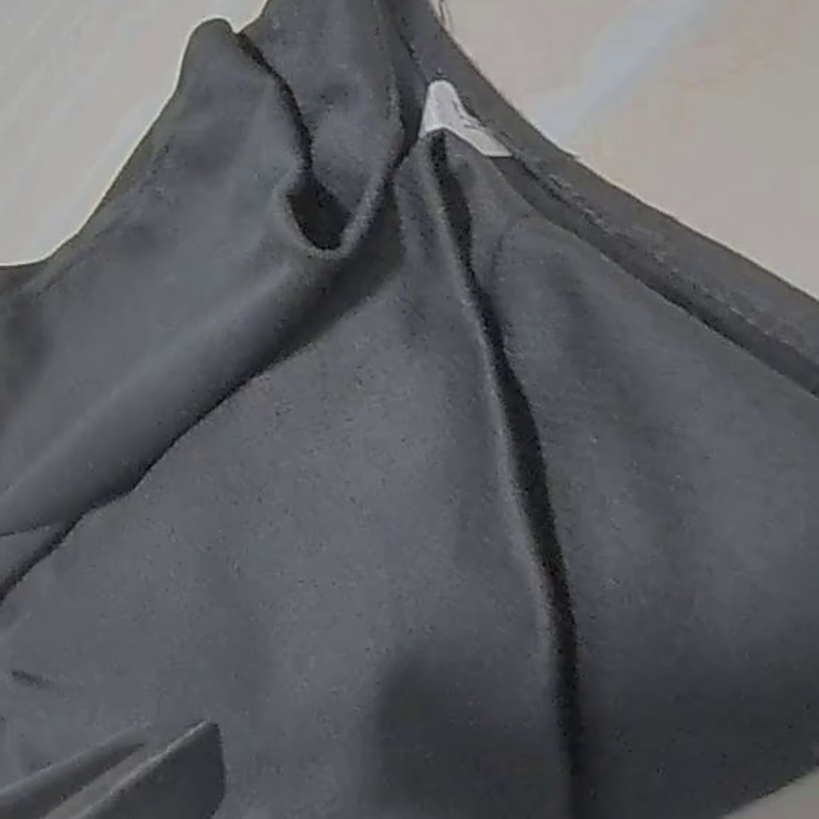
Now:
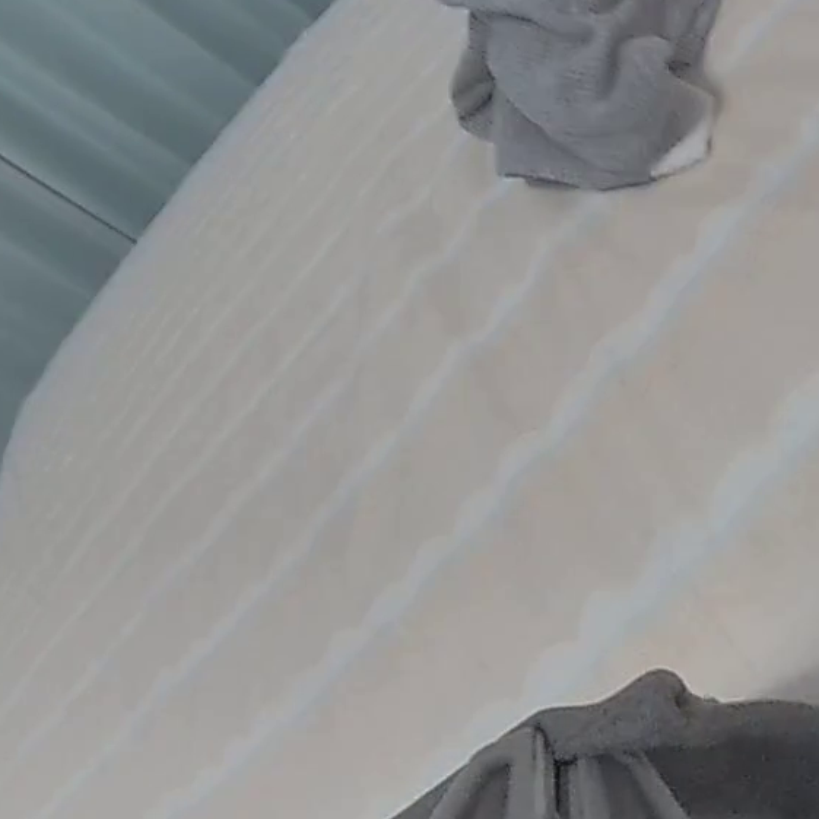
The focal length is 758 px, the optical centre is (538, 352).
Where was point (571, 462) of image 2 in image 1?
out of view
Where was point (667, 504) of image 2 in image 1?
out of view
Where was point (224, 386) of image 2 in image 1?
out of view
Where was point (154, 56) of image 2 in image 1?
out of view
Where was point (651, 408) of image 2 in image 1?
out of view
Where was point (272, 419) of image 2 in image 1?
out of view
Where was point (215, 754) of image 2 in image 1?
out of view
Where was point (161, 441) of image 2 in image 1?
out of view
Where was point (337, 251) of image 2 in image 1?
out of view
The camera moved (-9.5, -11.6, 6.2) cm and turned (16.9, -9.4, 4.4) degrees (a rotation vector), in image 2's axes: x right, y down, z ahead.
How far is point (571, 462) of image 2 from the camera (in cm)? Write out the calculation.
Same point in image 1: out of view, so can't triangulate
Depth by eye ≈ 26.2 cm
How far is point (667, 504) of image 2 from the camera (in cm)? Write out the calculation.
Same point in image 1: out of view, so can't triangulate
Depth by eye ≈ 22.7 cm
